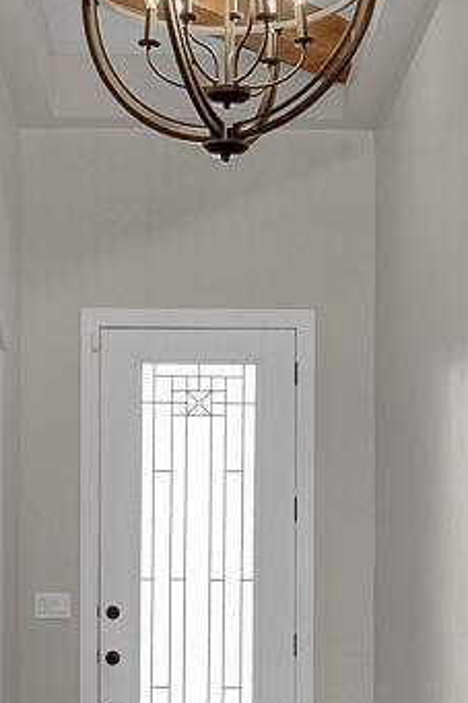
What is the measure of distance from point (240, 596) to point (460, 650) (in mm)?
2081

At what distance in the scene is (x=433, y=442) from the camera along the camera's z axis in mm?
4889

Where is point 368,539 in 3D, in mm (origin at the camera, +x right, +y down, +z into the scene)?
(587, 818, 6334)

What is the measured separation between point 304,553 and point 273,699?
0.65 meters

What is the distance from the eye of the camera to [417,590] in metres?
5.11

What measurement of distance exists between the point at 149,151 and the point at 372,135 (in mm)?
978

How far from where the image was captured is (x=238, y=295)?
6430 millimetres

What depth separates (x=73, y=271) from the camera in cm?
641

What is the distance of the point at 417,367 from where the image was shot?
527cm

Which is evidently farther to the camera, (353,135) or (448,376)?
(353,135)

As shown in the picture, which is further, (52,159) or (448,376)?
(52,159)

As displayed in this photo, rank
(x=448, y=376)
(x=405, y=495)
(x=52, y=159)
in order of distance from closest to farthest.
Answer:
(x=448, y=376) < (x=405, y=495) < (x=52, y=159)

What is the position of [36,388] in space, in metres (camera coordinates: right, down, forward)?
(-0.86, 0.16, 6.33)

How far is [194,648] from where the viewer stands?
619 centimetres

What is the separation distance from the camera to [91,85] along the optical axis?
6.28 m

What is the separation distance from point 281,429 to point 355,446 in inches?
13.2

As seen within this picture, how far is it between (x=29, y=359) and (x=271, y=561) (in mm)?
1365

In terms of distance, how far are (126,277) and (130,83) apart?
0.83 m

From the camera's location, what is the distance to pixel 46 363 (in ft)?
20.9

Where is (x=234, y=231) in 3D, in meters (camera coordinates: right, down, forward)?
(0.00, -0.52, 6.47)

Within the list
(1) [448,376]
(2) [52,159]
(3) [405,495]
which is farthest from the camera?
(2) [52,159]

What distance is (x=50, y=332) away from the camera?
20.9 ft
